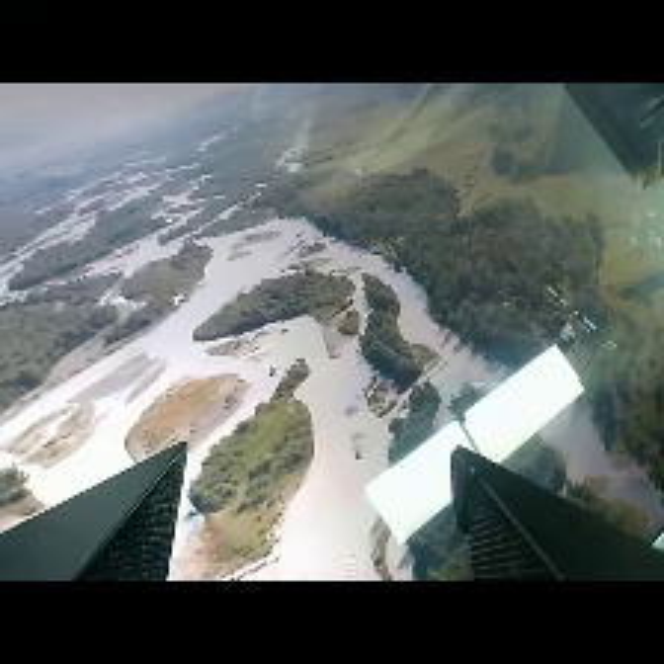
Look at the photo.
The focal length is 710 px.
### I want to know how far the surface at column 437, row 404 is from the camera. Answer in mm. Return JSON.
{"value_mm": 555}

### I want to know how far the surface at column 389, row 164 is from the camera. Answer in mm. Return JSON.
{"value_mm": 700}

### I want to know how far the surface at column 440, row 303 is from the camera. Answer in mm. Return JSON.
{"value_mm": 616}

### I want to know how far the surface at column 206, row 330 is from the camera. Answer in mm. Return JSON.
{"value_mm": 550}

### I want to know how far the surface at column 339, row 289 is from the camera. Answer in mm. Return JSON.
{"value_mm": 598}

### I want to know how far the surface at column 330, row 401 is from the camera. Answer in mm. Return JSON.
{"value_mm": 535}

